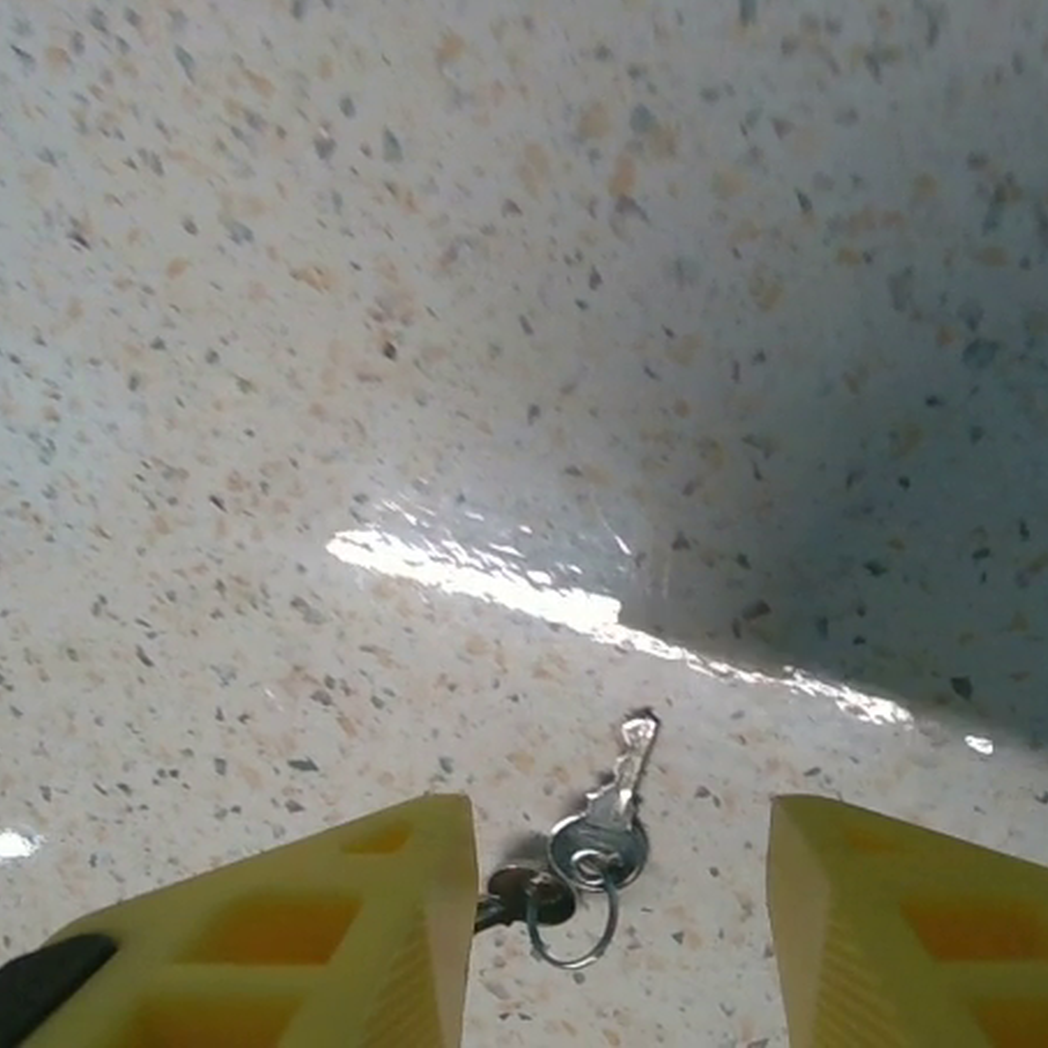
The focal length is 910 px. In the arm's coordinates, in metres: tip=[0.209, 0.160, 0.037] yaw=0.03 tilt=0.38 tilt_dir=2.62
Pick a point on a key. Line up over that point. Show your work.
Key: at (600, 845)
Going straight down, the gripper lands at: (693, 704)
Error right in the picture ~ -0.013 m
Error up in the picture ~ -0.025 m
Picture right, in the arm's axes = (cos(yaw), sin(yaw)) = (cos(0.03), sin(0.03)) = (1.000, 0.030)
Picture up, in the arm's axes = (-sin(yaw), cos(yaw)) = (-0.030, 1.000)
Move = error right * picture right + error up * picture up = -0.013 * (1.000, 0.030) + (-0.025) * (-0.030, 1.000) = (-0.012, -0.025) m
Goal = tip + move = (0.209, 0.160) + (-0.012, -0.025) = (0.197, 0.135) m
Distance to move = sqrt((-0.012)**2 + (-0.025)**2) = 0.028 m
Lined up to begin with (within 0.02 m)? 0.028 >= 0.02, so no
